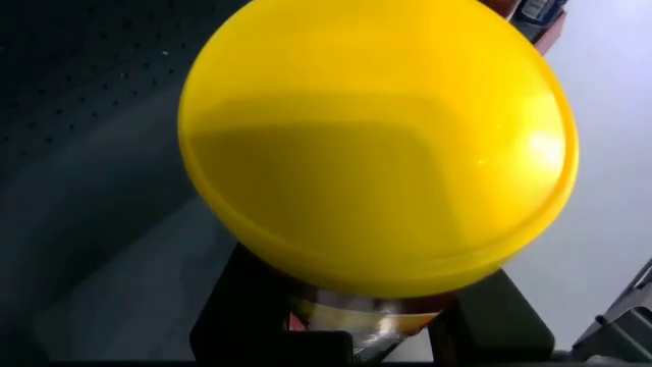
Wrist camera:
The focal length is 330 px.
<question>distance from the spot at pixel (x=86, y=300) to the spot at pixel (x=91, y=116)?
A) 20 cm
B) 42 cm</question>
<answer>A) 20 cm</answer>
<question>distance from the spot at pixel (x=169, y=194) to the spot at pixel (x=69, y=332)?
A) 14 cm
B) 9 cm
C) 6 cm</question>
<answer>A) 14 cm</answer>
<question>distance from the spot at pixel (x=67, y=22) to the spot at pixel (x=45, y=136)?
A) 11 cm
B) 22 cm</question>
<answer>A) 11 cm</answer>
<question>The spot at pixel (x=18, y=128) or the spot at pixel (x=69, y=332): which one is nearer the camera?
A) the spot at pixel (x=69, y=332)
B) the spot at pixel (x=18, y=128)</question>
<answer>A) the spot at pixel (x=69, y=332)</answer>
